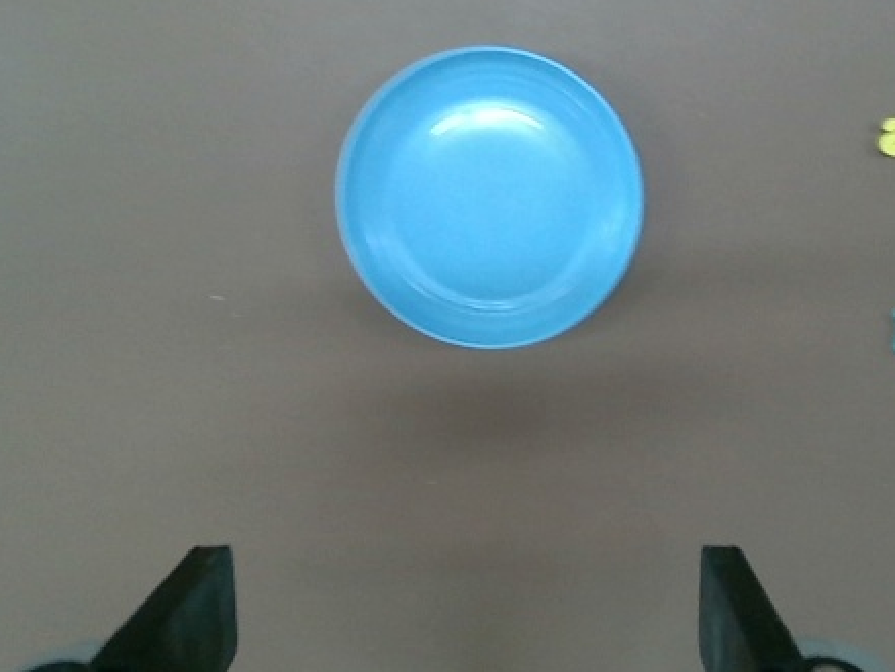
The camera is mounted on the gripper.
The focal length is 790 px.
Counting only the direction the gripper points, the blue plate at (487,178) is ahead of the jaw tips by 0.378 m.
